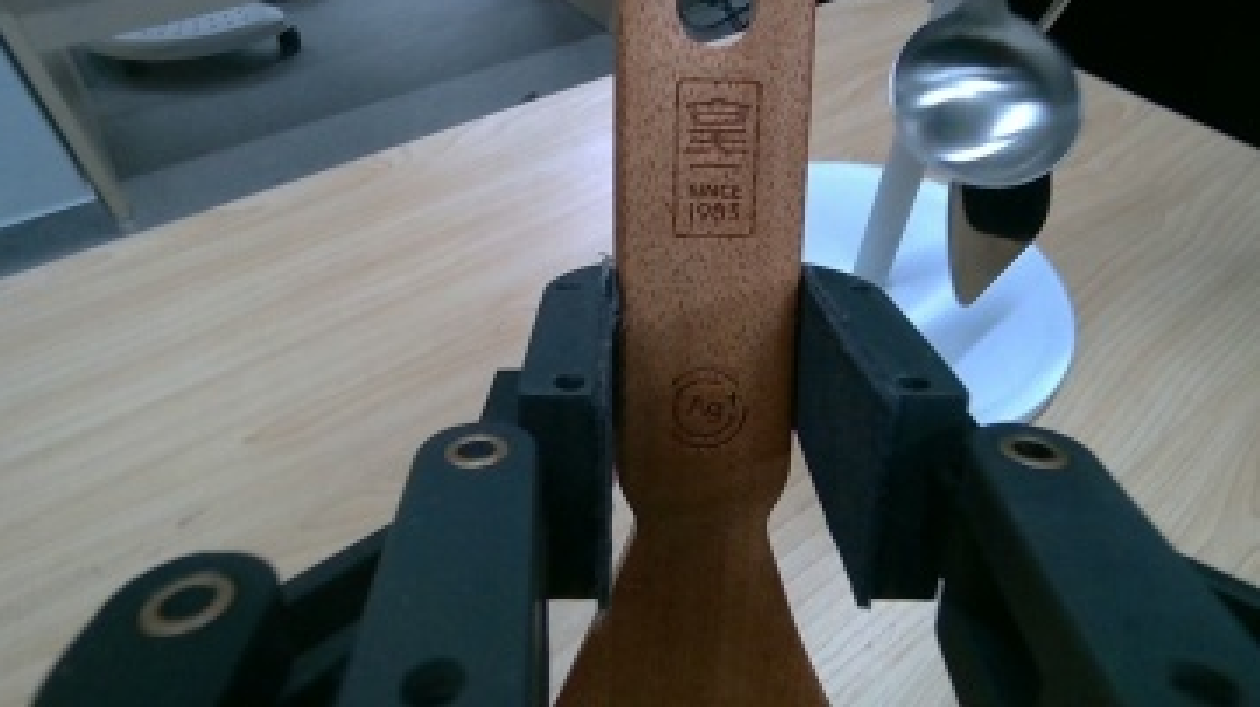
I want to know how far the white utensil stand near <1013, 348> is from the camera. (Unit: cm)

37.8 centimetres

